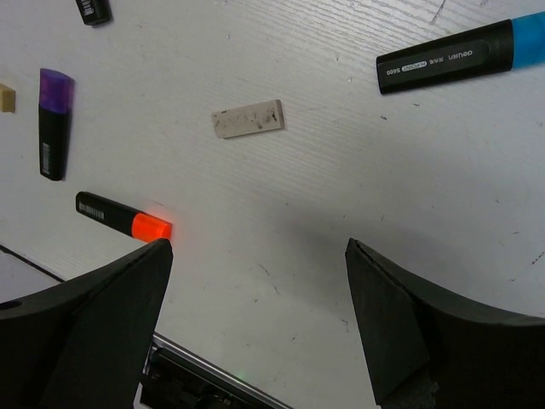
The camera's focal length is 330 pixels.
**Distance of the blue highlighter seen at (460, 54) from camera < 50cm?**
yes

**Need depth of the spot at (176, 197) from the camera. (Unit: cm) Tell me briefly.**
Roughly 30.4cm.

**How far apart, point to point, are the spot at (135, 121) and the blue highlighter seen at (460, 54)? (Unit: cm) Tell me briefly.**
Approximately 25.0cm.

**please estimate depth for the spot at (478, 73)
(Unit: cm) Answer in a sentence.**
It's 19.5cm away.

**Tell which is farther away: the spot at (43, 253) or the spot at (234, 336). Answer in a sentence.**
The spot at (43, 253) lies farther out.

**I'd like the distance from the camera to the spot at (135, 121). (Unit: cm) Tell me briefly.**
Approximately 29.1cm.

